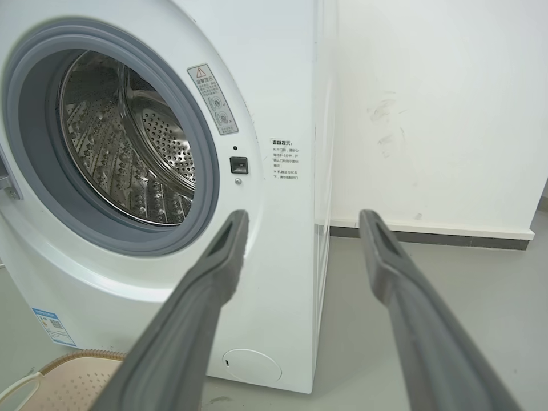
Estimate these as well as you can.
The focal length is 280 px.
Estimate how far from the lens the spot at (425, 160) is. The distance between the lens and the spot at (425, 160) is 83.5 cm.
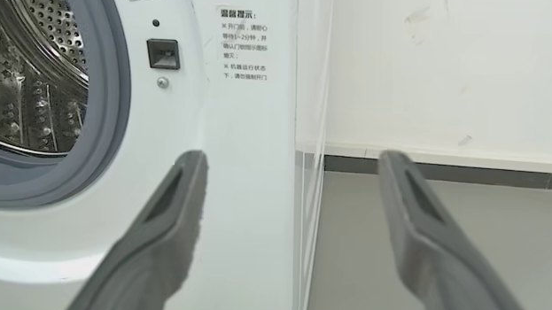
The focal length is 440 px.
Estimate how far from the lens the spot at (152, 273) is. The distance between the lens and the spot at (152, 273) is 7.9 cm.
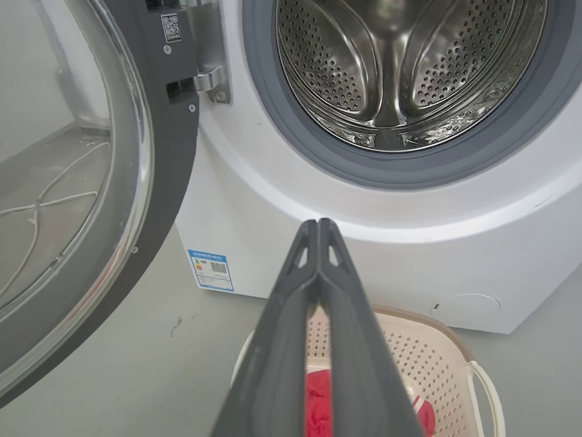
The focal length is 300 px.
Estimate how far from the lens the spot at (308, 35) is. The distance between the lens and the spot at (308, 35) is 62.8 cm.
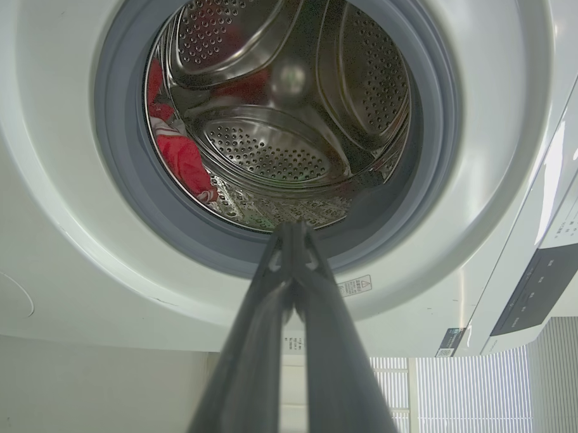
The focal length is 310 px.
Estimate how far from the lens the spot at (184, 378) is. The distance between the lens and the spot at (184, 378) is 126.0 cm.
